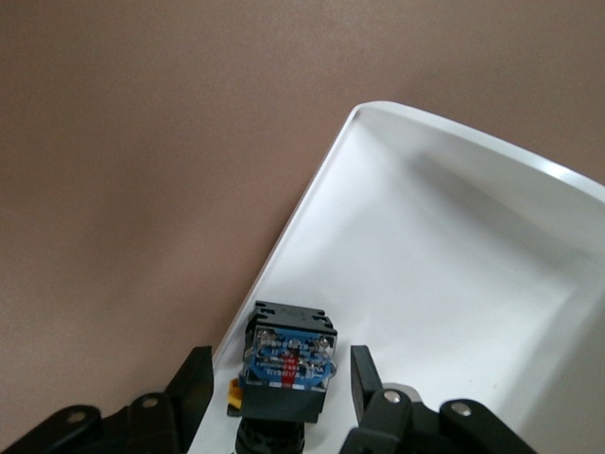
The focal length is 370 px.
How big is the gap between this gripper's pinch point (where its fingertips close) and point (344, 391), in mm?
43

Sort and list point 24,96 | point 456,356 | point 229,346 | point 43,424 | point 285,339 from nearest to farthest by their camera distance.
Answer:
1. point 43,424
2. point 285,339
3. point 229,346
4. point 456,356
5. point 24,96

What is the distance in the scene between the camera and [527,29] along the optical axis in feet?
0.800

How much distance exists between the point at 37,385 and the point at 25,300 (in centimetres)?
5.9

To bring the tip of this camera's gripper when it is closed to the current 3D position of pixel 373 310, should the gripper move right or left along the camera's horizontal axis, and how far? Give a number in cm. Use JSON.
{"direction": "right", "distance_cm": 4.4}

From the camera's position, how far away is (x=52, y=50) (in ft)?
0.697

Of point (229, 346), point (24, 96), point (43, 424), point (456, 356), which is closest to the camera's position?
point (43, 424)

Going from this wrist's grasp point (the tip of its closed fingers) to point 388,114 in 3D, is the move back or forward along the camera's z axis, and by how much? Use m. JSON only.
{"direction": "back", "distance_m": 0.021}

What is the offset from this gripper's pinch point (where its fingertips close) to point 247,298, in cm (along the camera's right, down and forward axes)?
(-1.5, -2.8, 0.1)

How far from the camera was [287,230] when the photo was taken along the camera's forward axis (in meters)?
0.158

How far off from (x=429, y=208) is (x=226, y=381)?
0.121 metres

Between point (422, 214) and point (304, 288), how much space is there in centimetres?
6.4

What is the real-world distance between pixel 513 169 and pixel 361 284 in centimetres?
7.9

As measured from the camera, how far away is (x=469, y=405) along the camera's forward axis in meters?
0.104

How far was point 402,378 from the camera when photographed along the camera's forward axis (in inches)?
7.21

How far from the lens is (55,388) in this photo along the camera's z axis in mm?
243

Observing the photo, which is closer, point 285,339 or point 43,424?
point 43,424

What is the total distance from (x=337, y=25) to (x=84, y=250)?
0.215m

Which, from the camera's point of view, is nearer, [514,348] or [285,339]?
[285,339]

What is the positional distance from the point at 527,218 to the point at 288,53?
16.6cm

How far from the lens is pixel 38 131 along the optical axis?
218 mm

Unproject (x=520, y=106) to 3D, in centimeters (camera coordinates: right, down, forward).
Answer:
(14.9, -8.5, 25.1)

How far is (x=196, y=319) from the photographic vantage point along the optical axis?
24.6 centimetres

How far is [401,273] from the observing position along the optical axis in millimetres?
173

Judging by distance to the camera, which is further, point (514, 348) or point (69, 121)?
point (69, 121)

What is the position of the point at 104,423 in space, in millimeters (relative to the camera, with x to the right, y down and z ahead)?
(-60, 59, 109)

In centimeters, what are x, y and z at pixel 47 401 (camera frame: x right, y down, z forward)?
(-17.3, 11.6, 24.4)
